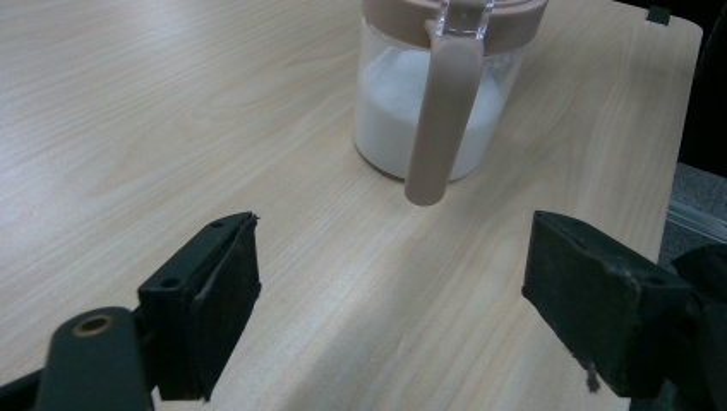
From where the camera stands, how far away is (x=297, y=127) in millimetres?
231

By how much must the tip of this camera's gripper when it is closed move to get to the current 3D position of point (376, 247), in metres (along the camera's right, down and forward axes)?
(-0.004, 0.012, 0.062)

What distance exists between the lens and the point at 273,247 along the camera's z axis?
6.77 inches

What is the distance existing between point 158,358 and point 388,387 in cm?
9.1

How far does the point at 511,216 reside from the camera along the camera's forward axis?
0.195 meters

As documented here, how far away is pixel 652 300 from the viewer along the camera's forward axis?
62 mm

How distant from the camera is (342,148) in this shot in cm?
22.1

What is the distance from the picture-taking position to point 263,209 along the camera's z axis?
186 millimetres

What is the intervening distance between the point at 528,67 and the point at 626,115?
82mm

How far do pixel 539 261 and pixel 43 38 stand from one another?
369 mm

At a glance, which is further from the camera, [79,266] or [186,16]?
[186,16]

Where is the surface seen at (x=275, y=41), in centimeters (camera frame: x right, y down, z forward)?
(-7.2, -13.4, 30.3)

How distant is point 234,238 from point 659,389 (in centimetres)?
8.8

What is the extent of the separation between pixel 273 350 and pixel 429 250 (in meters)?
0.082

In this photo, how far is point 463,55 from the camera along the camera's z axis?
0.406 ft

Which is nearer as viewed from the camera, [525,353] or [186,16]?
[525,353]

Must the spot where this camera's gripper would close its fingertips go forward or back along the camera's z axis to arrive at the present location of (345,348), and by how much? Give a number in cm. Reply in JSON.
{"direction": "forward", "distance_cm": 3.0}

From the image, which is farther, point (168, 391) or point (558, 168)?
point (558, 168)

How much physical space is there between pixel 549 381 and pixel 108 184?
0.221m

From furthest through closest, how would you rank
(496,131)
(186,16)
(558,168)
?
(186,16) → (496,131) → (558,168)

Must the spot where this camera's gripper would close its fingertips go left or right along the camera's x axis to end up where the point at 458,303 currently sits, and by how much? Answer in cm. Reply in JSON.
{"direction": "right", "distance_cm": 3.1}

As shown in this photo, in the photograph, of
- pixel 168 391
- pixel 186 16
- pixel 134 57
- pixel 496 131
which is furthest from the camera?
pixel 186 16

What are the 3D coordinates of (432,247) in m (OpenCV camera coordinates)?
(0.033, 0.020, 0.178)

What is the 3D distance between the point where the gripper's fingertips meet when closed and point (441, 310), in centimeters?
6.1

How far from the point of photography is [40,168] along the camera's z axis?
19.2 centimetres

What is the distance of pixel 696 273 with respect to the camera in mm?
308

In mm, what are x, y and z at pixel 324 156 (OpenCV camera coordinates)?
(-22, -28, 215)
